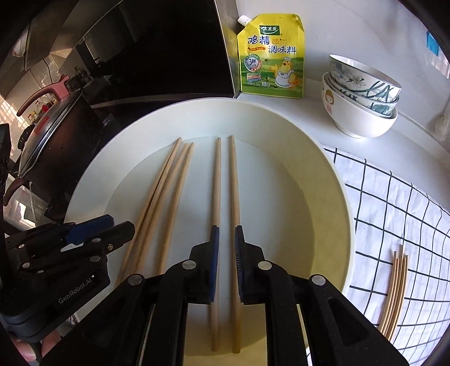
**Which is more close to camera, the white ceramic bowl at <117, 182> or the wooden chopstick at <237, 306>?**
wooden chopstick

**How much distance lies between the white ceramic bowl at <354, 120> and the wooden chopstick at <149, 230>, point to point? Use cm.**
29.2

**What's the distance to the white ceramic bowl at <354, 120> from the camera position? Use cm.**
17.2

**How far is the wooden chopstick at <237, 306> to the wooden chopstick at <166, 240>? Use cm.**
9.4

